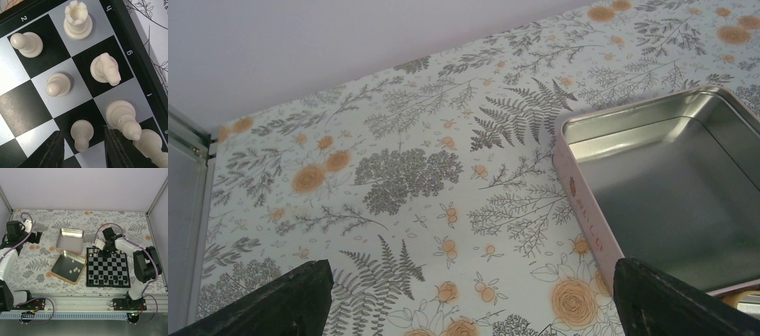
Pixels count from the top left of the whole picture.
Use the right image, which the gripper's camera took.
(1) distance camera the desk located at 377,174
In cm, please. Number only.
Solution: 36.4
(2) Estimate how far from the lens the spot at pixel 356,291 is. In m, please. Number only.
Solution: 0.296
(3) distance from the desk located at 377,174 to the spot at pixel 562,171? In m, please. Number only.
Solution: 0.212
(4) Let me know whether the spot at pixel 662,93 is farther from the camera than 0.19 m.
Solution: yes
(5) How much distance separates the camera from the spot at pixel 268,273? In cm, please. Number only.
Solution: 31.6
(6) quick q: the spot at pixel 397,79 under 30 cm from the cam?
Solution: no
